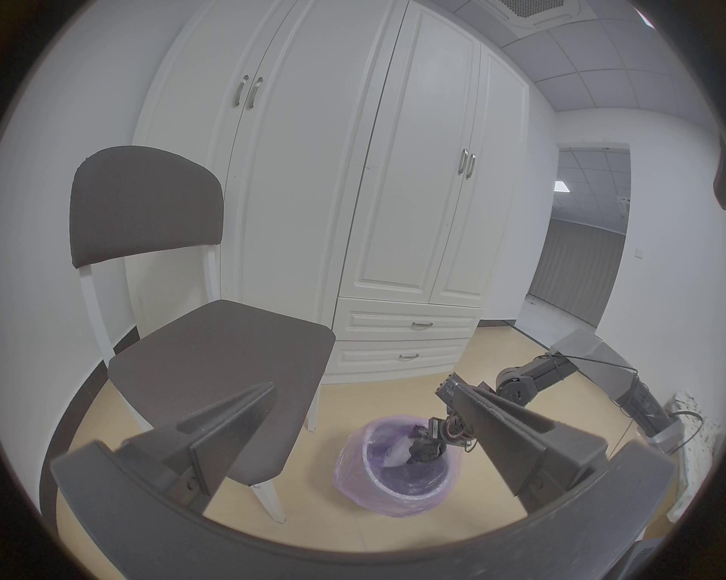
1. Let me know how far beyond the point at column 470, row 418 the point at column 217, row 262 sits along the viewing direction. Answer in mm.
~450 millimeters.
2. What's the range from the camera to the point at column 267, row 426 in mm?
~211 millimeters.
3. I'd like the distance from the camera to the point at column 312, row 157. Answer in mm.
~499 millimeters.
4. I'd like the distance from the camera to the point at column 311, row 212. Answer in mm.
~561 millimeters.
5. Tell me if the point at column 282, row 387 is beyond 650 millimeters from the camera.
No.
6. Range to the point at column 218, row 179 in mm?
~437 millimeters.
